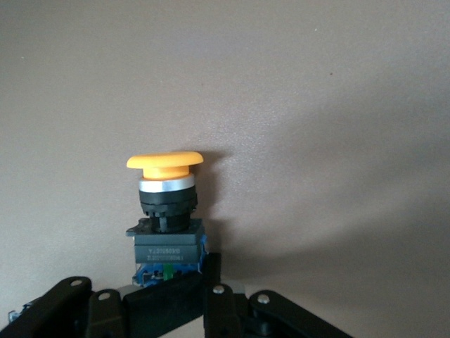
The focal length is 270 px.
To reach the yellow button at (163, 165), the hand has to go left.
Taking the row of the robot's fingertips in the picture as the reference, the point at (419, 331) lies below it.
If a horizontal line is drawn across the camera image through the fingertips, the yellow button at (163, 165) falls above it.
